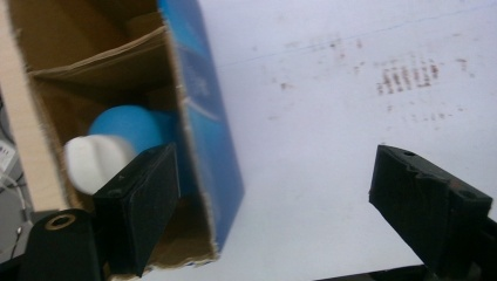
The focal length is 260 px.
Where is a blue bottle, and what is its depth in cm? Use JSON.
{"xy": [126, 125], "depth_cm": 15.5}
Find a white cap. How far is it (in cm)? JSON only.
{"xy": [90, 160], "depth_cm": 12.7}
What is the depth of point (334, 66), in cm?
31.0
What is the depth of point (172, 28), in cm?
16.3
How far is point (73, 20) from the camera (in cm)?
21.9
